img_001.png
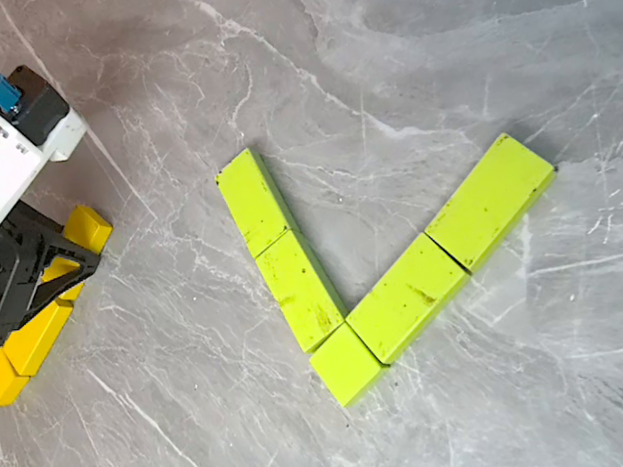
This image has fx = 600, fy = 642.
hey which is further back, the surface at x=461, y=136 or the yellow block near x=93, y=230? The yellow block near x=93, y=230 sits farther back.
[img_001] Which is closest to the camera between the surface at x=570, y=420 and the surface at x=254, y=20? That's the surface at x=570, y=420.
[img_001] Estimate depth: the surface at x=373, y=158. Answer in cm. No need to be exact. 35 cm.
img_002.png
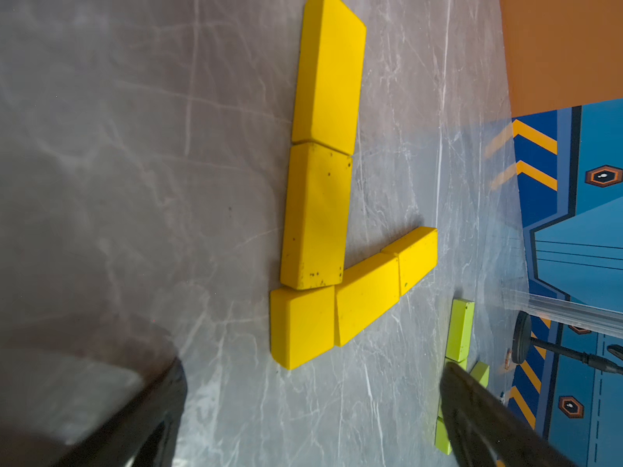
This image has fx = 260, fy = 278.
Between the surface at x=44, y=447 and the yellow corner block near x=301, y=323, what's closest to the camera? It's the surface at x=44, y=447.
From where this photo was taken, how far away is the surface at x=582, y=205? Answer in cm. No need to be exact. 47 cm from the camera.
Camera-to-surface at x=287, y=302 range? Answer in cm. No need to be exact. 11 cm or so.
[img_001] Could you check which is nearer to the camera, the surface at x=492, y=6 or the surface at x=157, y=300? Should be the surface at x=492, y=6.
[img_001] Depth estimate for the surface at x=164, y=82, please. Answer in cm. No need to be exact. It's about 44 cm away.
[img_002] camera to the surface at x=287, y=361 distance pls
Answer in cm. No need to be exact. Approximately 11 cm.
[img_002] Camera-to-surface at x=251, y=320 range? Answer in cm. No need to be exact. It's 11 cm away.
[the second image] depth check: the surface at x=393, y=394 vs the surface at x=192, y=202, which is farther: Looks like the surface at x=393, y=394.
